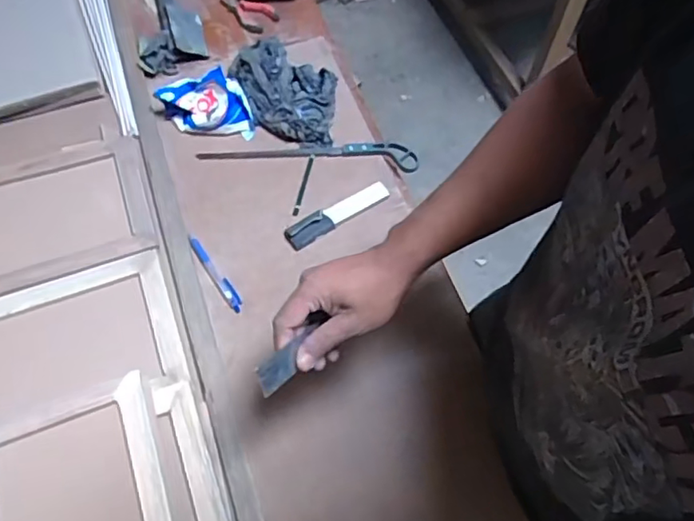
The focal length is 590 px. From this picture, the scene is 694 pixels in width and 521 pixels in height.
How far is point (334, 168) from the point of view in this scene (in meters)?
0.88

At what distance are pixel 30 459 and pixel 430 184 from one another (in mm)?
1384

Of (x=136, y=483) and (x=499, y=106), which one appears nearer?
(x=136, y=483)

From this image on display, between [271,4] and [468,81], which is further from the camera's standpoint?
[468,81]

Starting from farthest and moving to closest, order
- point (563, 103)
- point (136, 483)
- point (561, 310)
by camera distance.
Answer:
point (136, 483) > point (563, 103) > point (561, 310)

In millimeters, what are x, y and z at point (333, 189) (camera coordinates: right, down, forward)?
(-20, -104, 859)

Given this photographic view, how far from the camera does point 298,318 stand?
1.742ft

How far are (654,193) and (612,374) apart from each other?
95 mm

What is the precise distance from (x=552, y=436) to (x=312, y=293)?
9.25 inches

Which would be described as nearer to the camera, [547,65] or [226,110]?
[226,110]

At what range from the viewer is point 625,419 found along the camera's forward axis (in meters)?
0.31

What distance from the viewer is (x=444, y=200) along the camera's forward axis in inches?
20.96

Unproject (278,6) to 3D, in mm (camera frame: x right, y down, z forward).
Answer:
(-125, -463, 1069)

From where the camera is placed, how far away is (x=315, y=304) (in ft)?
1.75

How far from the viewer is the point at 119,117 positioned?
90.2cm

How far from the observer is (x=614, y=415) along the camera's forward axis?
1.054ft

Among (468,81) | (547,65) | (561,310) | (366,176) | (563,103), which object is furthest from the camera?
(468,81)

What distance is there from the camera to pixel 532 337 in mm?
428

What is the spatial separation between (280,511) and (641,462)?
45.1 centimetres

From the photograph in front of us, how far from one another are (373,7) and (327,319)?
1942 millimetres

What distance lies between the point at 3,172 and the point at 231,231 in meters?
0.34

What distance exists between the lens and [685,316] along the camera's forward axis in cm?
26.1

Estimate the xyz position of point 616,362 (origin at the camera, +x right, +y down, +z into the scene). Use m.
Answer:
(0.140, 0.053, 0.303)
